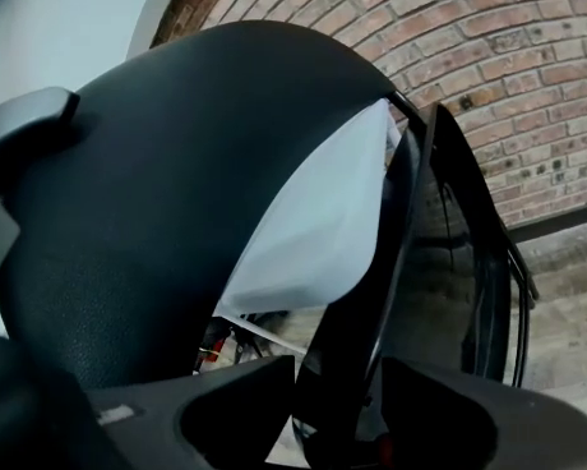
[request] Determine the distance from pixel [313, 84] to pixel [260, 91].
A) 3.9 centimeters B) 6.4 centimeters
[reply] B
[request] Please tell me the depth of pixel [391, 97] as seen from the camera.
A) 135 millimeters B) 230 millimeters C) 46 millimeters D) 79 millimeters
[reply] B
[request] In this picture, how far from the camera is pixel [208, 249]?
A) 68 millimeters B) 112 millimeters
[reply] B
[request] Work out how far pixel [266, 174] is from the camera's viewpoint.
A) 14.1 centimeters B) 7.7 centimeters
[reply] A
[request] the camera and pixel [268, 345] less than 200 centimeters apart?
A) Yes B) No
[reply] A
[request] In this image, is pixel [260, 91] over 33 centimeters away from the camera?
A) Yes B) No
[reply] B
